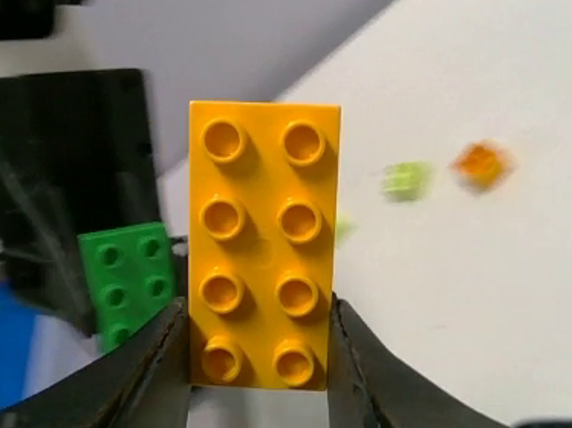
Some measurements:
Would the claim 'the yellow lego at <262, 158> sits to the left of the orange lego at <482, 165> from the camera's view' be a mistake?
no
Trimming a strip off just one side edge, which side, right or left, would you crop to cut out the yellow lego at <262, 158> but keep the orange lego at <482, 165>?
left
